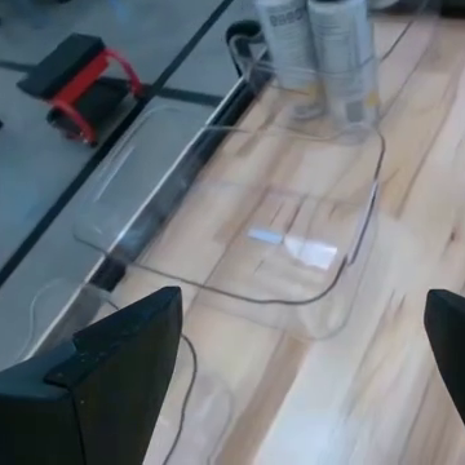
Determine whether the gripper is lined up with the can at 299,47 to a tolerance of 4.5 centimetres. No
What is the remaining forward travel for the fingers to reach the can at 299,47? About 37 centimetres.
